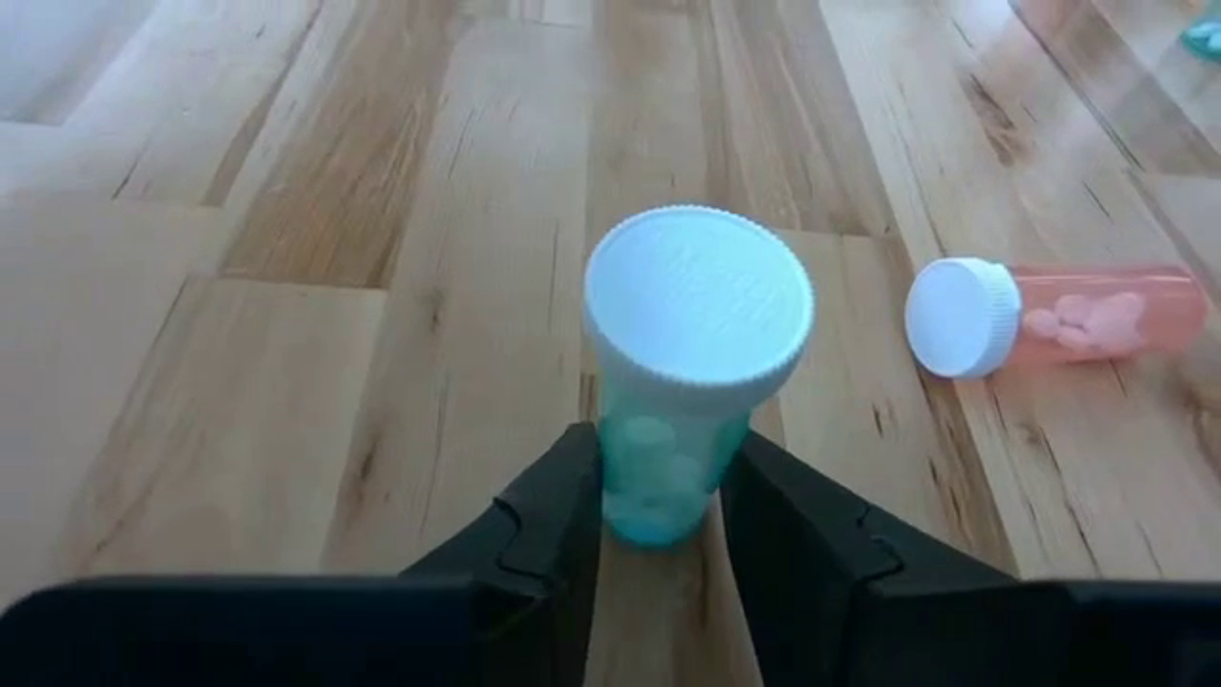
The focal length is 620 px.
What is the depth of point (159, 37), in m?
0.180
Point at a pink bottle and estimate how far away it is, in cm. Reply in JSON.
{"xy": [998, 315], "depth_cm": 12.6}
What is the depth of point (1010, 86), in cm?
22.2
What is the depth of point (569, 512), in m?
0.072
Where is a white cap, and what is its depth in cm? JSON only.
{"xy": [697, 283], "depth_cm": 7.1}
